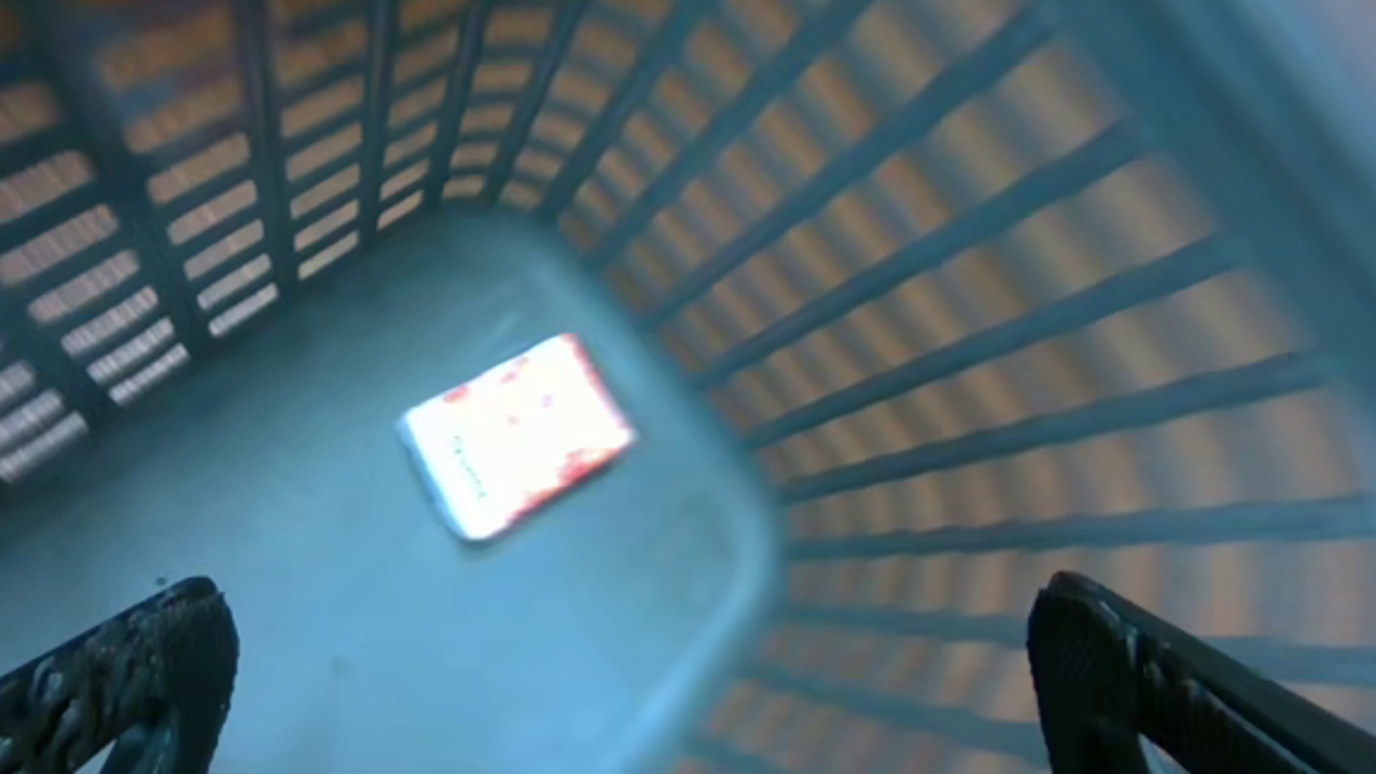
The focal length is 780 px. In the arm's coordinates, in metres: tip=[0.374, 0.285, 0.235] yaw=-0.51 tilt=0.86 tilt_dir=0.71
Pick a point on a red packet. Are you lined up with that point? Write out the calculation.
Red packet: pixel (521, 430)
Spot straight below the gripper: (419, 611)
Offset right in the picture ≈ 0.030 m
Offset up in the picture ≈ 0.066 m
Picture right, in the arm's axes = (cos(yaw), sin(yaw)) = (cos(-0.51), sin(-0.51)) = (0.873, -0.488)
Picture up, in the arm's axes = (-sin(yaw), cos(yaw)) = (0.488, 0.873)
Move = offset right · picture right + offset up · picture up = 0.030 · (0.873, -0.488) + 0.066 · (0.488, 0.873) = (0.058, 0.043) m
New position = tip + move = (0.374, 0.285) + (0.058, 0.043) = (0.432, 0.328) m
Distance to move = √(0.058² + 0.043²) = 0.072 m
Lined up (within 0.02 m)? 0.072 ≥ 0.02, so no
